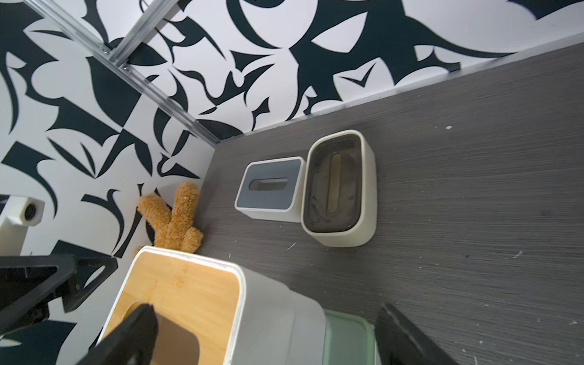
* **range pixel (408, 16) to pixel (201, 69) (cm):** 50.1
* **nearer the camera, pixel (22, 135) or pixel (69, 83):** pixel (22, 135)
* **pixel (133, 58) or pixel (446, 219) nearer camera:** pixel (446, 219)
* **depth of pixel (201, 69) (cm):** 65.5
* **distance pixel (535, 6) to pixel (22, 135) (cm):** 102.6
